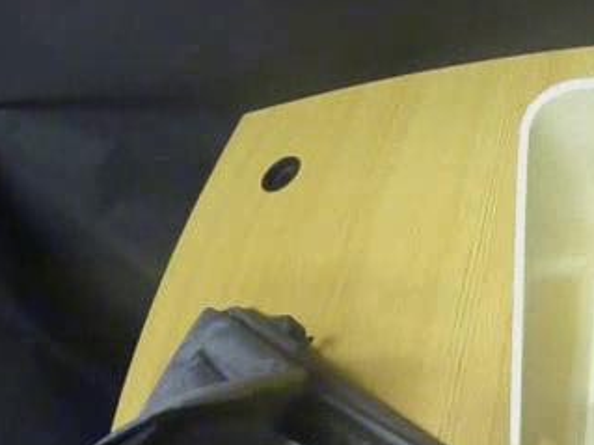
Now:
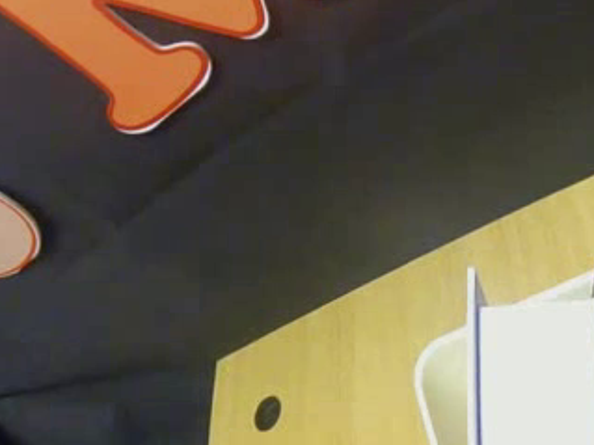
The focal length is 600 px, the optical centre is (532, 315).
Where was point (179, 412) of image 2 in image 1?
[180, 161]
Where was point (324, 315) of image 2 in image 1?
[387, 94]
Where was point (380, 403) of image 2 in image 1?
[417, 193]
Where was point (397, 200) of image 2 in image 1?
out of view
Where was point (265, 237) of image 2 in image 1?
out of view
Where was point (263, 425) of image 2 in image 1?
[270, 187]
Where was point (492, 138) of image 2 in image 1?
out of view
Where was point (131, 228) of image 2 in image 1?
out of view
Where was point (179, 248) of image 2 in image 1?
out of view
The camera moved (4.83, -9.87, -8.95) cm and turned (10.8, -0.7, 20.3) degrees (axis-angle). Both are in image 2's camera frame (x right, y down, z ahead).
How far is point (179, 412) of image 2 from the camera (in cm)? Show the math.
Same point in image 1: (180, 161)
Lens distortion: too large to triangulate
Depth ≈ 94.5 cm
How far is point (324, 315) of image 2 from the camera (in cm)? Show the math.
Same point in image 1: (387, 94)
Lens distortion: too large to triangulate
Depth ≈ 80.1 cm
